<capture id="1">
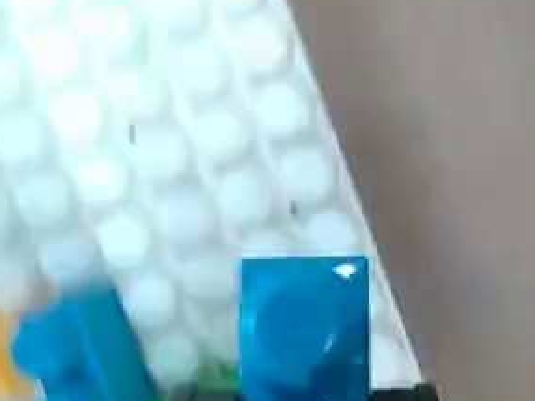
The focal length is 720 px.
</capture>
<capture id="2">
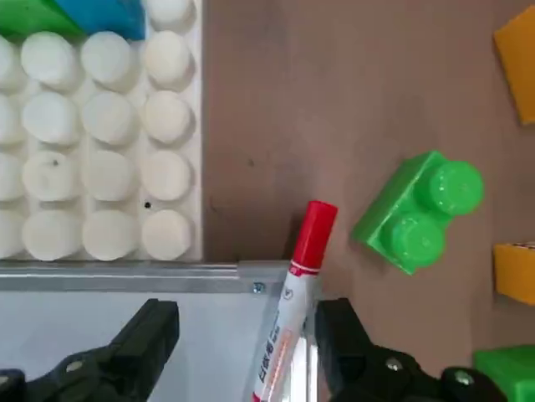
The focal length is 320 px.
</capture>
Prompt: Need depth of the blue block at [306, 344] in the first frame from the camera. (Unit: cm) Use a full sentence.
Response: The z-distance from the camera to the blue block at [306, 344] in the first frame is 13 cm.

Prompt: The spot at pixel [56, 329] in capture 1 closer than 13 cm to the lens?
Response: no

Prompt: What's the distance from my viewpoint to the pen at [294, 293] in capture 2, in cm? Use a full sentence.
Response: The pen at [294, 293] in capture 2 lies at roughly 16 cm from the camera.

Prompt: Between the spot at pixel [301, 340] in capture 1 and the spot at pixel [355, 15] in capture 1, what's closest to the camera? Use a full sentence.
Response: Of the spot at pixel [301, 340] in capture 1 and the spot at pixel [355, 15] in capture 1, nearest the camera position is the spot at pixel [301, 340] in capture 1.

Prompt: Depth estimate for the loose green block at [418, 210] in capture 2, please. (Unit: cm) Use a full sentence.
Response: The distance between the camera and the loose green block at [418, 210] in capture 2 comes out to 17 cm.

